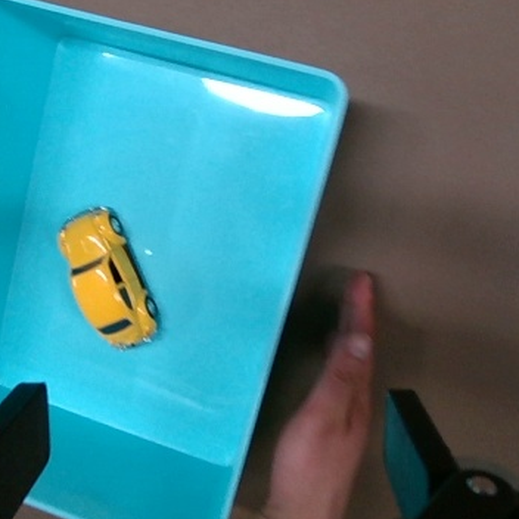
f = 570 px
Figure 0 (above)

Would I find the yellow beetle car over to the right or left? left
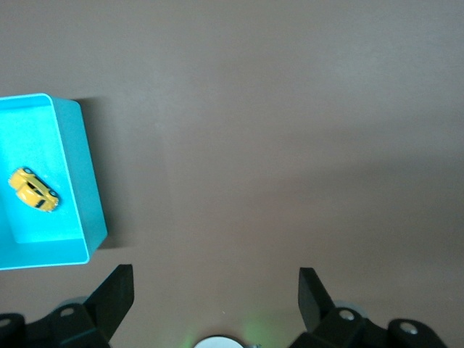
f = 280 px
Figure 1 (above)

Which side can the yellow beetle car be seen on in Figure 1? left
